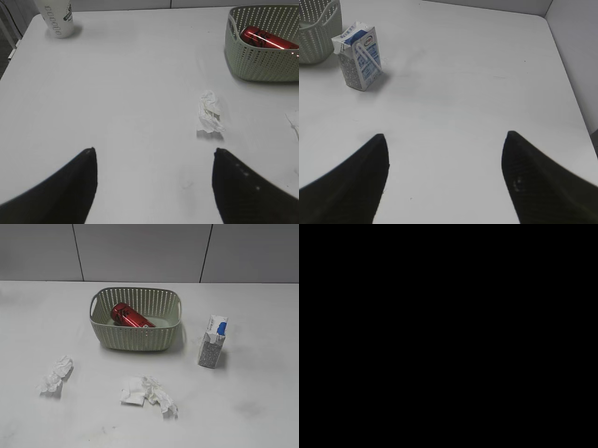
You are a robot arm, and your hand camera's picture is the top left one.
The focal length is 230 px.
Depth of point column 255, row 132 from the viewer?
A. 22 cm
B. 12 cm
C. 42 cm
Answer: C
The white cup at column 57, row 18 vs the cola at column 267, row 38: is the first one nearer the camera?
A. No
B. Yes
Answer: A
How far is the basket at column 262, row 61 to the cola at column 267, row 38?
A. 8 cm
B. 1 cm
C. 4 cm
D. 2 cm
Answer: A
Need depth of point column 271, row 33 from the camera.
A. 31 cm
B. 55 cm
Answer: B
